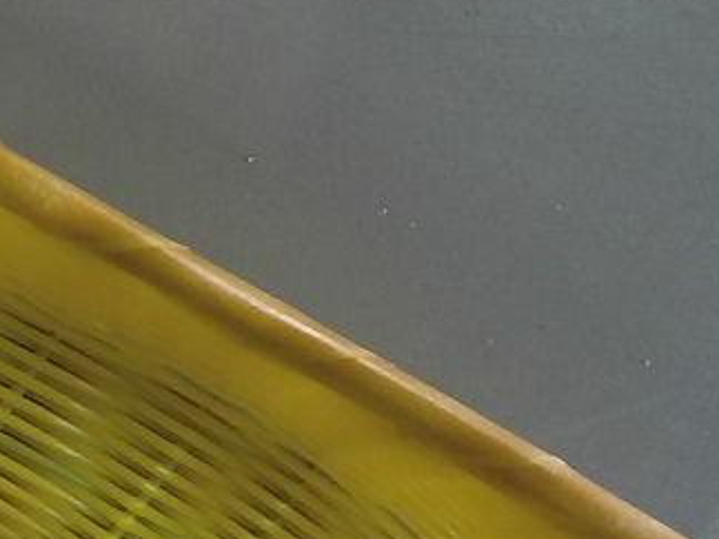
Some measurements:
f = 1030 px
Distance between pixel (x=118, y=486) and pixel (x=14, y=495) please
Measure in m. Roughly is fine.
0.03
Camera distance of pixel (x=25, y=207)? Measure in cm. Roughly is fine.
20
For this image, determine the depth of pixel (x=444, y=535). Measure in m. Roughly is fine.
0.25
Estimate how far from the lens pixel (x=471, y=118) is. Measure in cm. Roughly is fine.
28
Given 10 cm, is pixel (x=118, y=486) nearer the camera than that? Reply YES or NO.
NO
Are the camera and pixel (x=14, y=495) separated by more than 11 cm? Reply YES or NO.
YES
